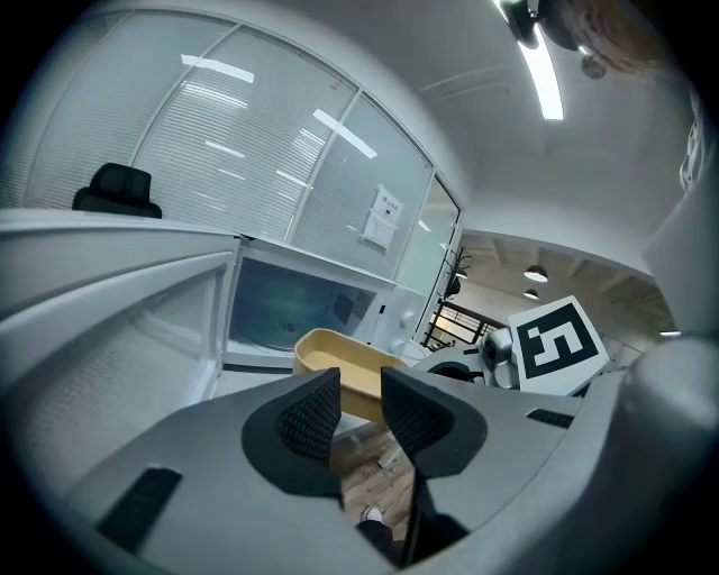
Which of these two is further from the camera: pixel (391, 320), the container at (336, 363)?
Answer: Pixel (391, 320) lies farther out.
